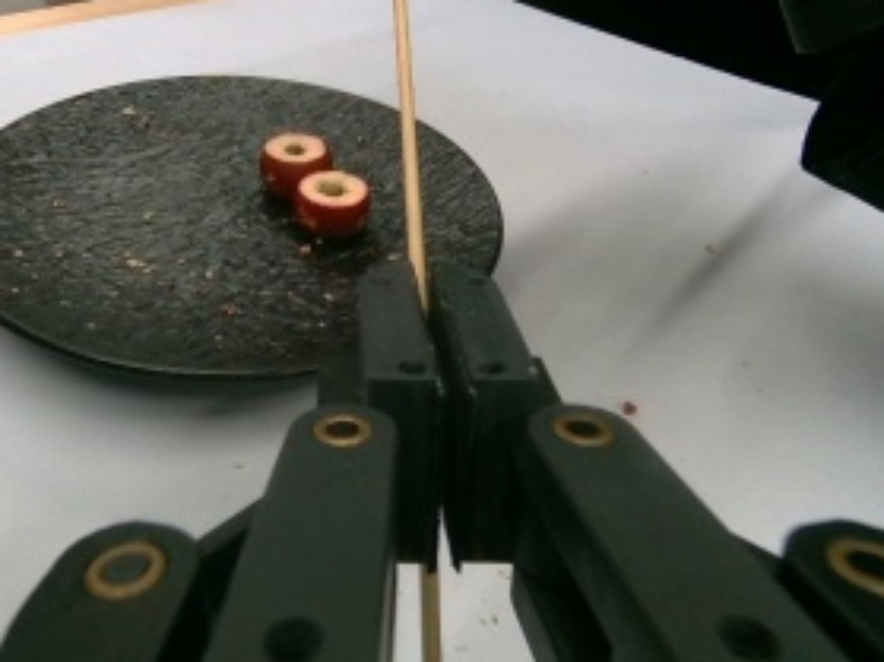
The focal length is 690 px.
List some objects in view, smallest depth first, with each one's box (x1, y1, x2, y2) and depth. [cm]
- red cored fruit: [295, 171, 371, 238]; 26.0 cm
- red cored fruit: [260, 133, 333, 200]; 27.8 cm

